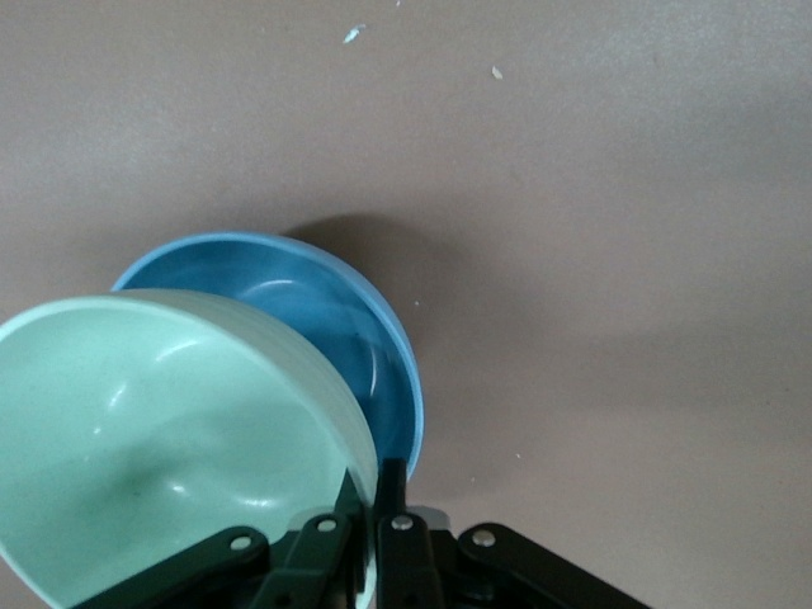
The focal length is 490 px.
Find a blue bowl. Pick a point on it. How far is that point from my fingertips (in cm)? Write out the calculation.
Where the fingertips would meet: pixel (376, 485), depth ≈ 16.4 cm
Blue bowl: pixel (338, 316), depth ≈ 21.8 cm
Ahead = object depth − fingertip depth = 21.8 − 16.4 = 5.4 cm
Right of the fingertips ≈ -2.1 cm
Down from the fingertips ≈ -5.5 cm
Distance = √(ahead² + right² + down²) = √(5.4² + (-2.1)² + (-5.5)²) = 8.0 cm
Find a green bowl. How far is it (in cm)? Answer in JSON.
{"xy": [164, 444], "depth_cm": 18.5}
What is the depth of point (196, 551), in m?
0.107
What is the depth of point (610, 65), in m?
0.180
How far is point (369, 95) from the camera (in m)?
0.197
